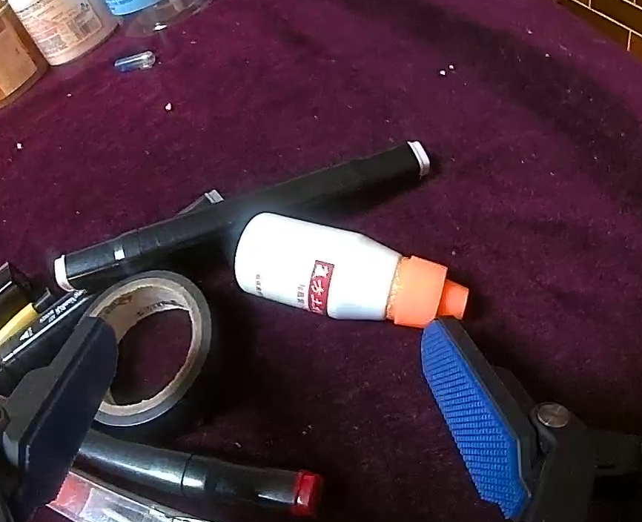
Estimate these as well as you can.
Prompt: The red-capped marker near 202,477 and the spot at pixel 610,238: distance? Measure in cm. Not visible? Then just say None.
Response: 14.5 cm

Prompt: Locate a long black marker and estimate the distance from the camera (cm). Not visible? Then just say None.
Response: 239,217, 15.4 cm

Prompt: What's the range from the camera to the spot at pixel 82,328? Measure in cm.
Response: 9.9 cm

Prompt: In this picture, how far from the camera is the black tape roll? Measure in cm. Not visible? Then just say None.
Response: 15.5 cm

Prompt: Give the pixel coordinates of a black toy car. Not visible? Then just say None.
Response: None

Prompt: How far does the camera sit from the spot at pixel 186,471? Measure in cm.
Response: 11.3 cm

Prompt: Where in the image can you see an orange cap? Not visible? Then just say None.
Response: 418,293

